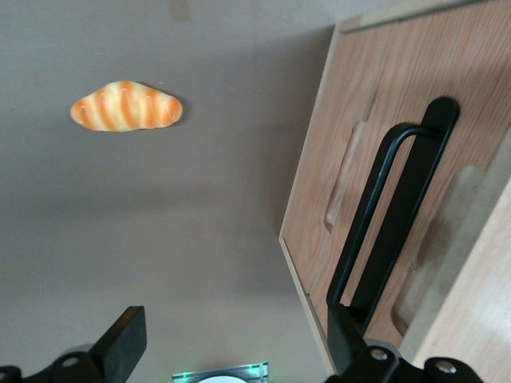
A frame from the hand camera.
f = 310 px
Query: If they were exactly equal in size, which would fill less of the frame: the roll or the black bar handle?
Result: The roll
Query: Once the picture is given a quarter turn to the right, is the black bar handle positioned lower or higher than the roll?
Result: Lower
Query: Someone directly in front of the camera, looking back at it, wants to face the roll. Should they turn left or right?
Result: Right
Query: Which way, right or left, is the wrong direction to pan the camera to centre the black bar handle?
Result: Left
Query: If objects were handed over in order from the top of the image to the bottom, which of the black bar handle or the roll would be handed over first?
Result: The roll
